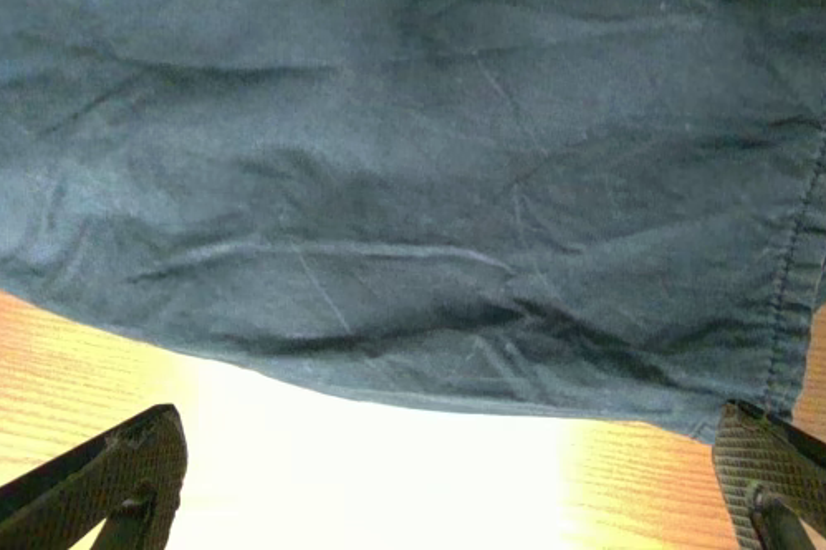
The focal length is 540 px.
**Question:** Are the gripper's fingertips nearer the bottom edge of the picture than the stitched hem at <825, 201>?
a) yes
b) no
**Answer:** a

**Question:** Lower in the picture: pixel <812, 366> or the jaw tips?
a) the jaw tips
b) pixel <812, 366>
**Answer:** a

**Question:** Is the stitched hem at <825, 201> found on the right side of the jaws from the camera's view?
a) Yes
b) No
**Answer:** a

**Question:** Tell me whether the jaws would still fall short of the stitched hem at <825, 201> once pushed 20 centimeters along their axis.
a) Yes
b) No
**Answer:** b

